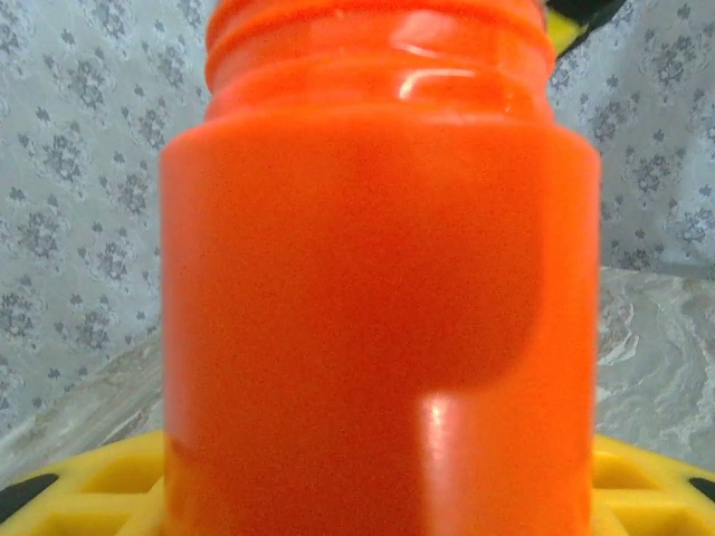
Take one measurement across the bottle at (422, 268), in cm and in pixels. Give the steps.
True size ≈ 5.2 cm
Edge pixels: (162, 268), (597, 268)
Size in pixels = 597 - 162 = 435 px
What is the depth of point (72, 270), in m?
0.497
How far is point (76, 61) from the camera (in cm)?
47.3
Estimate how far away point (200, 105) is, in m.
0.615
